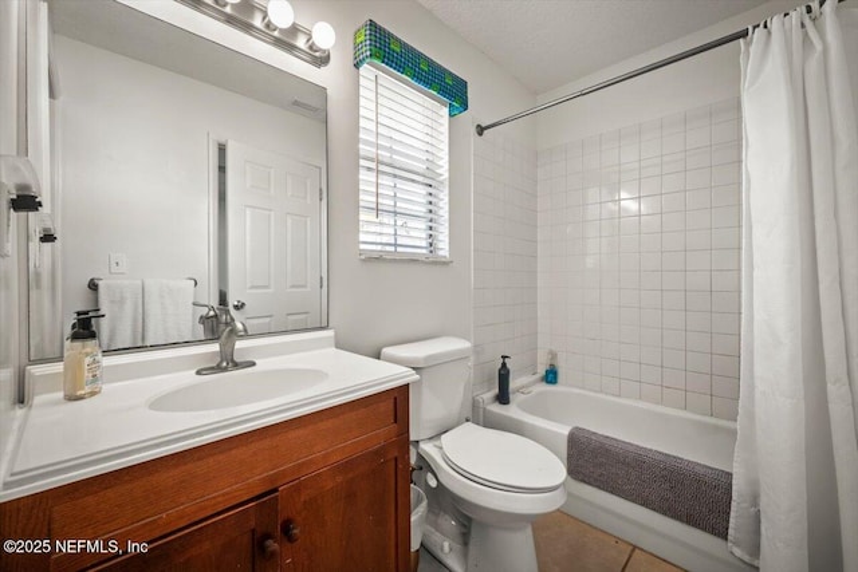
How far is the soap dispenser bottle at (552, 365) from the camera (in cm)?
242.5
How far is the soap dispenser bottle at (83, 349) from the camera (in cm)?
79.4
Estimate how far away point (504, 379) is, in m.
2.008
